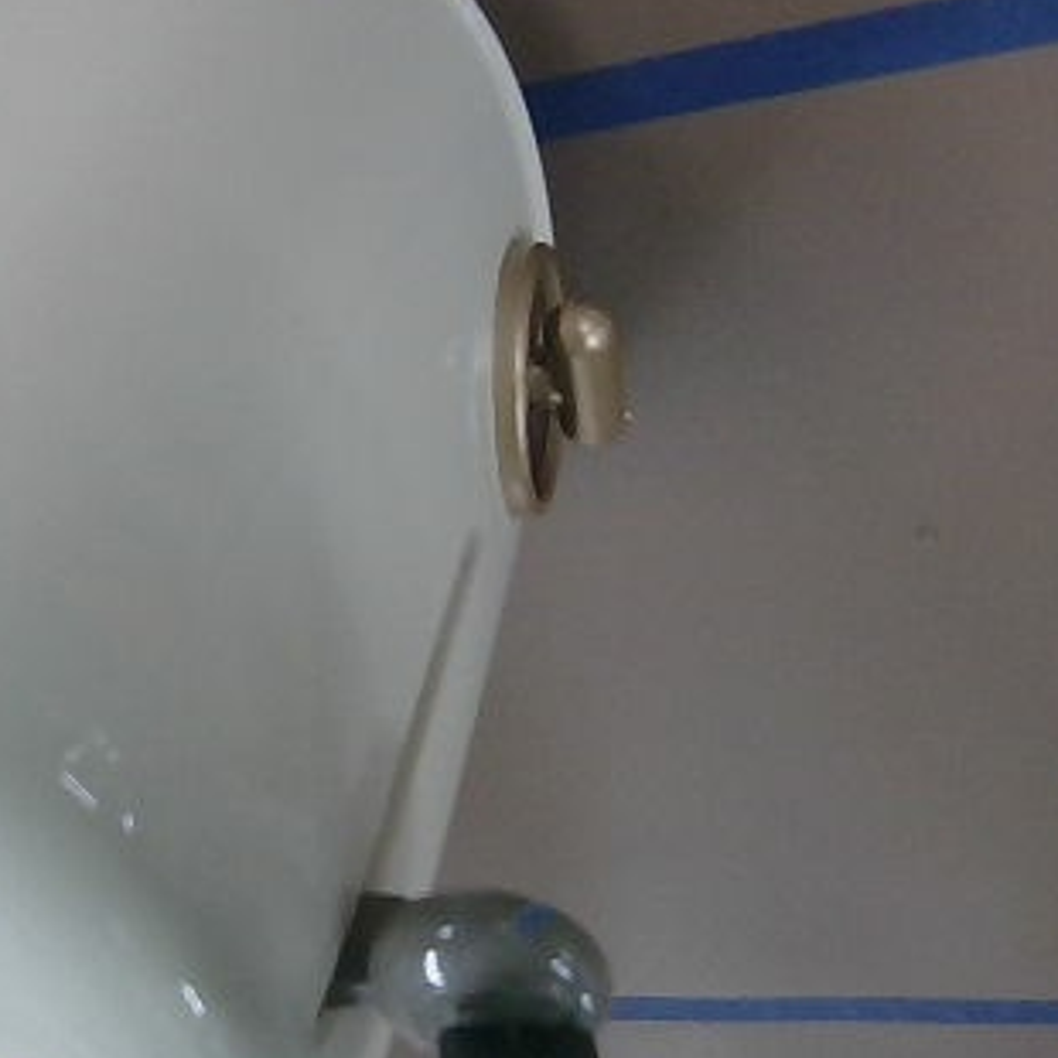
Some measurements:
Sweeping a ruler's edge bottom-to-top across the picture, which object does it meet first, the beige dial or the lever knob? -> the lever knob
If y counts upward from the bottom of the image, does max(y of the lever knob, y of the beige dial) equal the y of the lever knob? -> no
